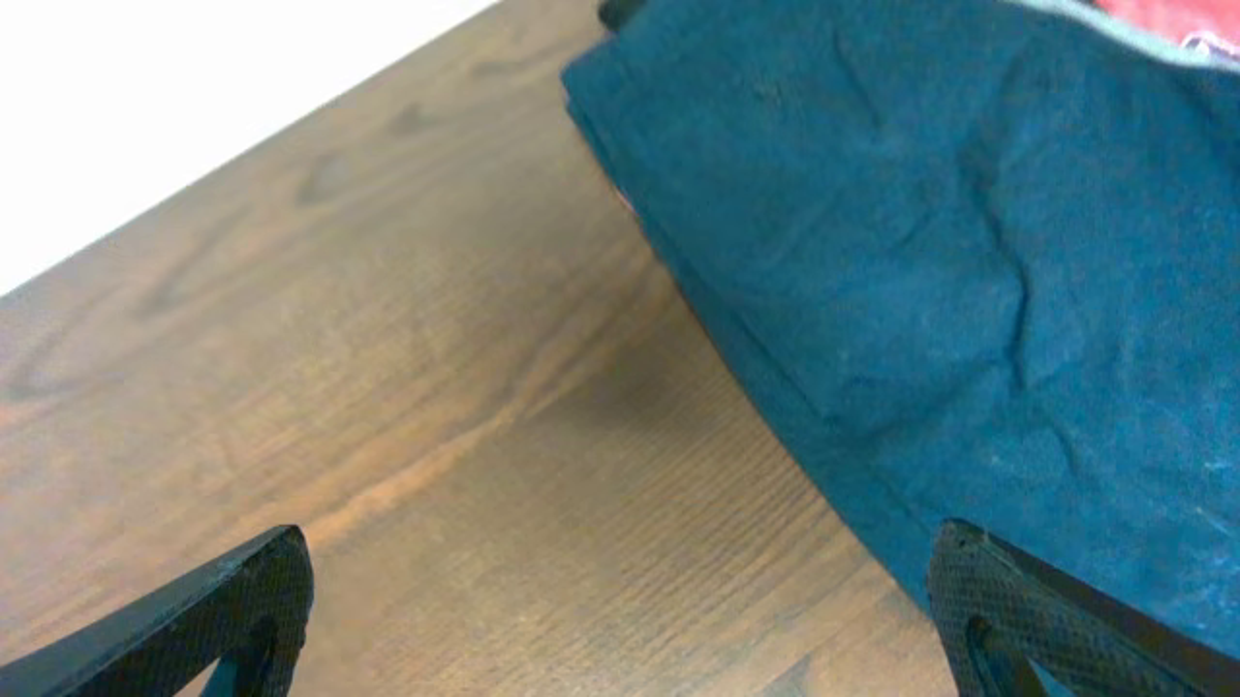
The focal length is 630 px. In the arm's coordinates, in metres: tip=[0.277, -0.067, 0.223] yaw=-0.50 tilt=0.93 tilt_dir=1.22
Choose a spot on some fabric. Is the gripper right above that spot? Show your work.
Fabric: at (927, 184)
Where the gripper would land: (712, 644)
Error right in the image ≈ 0.140 m
Error up in the image ≈ 0.236 m
Image right, in the arm's axes = (cos(yaw), sin(yaw)) = (cos(-0.50), sin(-0.50)) = (0.878, -0.479)
Image up, in the arm's axes = (-sin(yaw), cos(yaw)) = (0.479, 0.878)
Move = error right * image right + error up * image up = 0.140 * (0.878, -0.479) + 0.236 * (0.479, 0.878) = (0.236, 0.140) m
Target = tip + move = (0.277, -0.067) + (0.236, 0.140) = (0.513, 0.073) m
Length of the move = sqrt(0.236^2 + 0.140^2) = 0.274 m
Lined up (within 0.02 m)? 0.274 >= 0.02, so no
